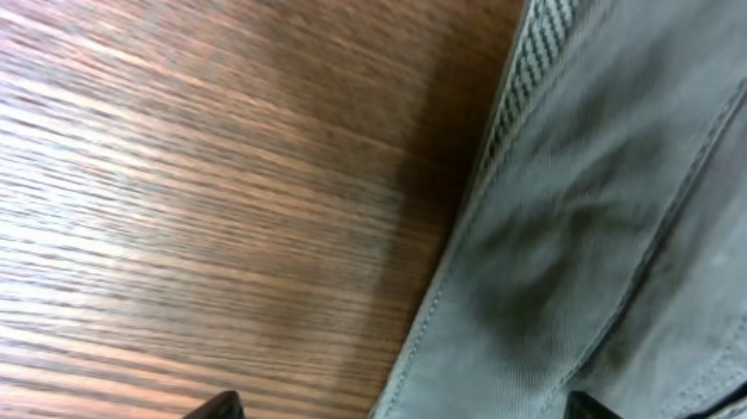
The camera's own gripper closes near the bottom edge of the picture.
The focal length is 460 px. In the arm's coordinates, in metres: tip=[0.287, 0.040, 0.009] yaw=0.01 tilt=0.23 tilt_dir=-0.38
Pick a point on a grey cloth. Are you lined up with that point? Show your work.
Grey cloth: at (650, 252)
Going straight down, the gripper lands at: (383, 334)
Gap right in the image ~ 0.065 m
Gap up in the image ~ 0.021 m
Image right, in the arm's axes = (cos(yaw), sin(yaw)) = (cos(0.01), sin(0.01)) = (1.000, 0.010)
Image up, in the arm's axes = (-sin(yaw), cos(yaw)) = (-0.010, 1.000)
Move = gap right * image right + gap up * image up = 0.065 * (1.000, 0.010) + 0.021 * (-0.010, 1.000) = (0.065, 0.022) m
New position = tip + move = (0.287, 0.040) + (0.065, 0.022) = (0.352, 0.062) m
Length of the move = sqrt(0.065**2 + 0.022**2) = 0.069 m
Lined up (within 0.02 m)? 0.069 >= 0.02, so no
